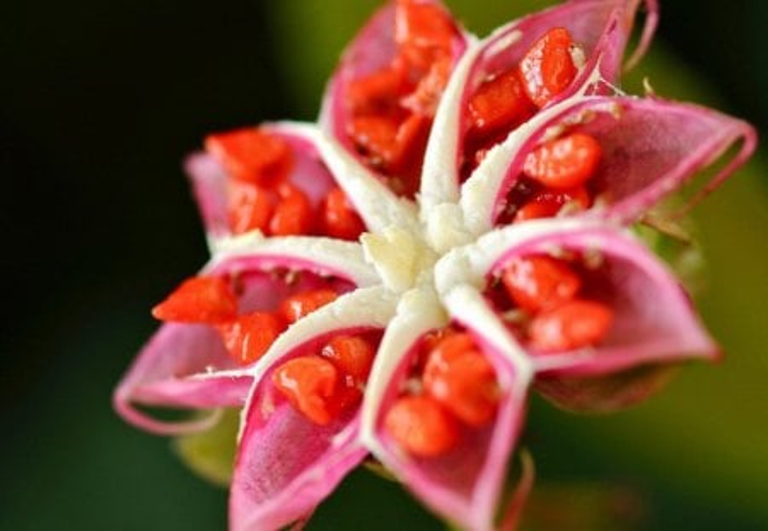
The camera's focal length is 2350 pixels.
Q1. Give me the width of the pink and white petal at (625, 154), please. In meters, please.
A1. 0.006 m

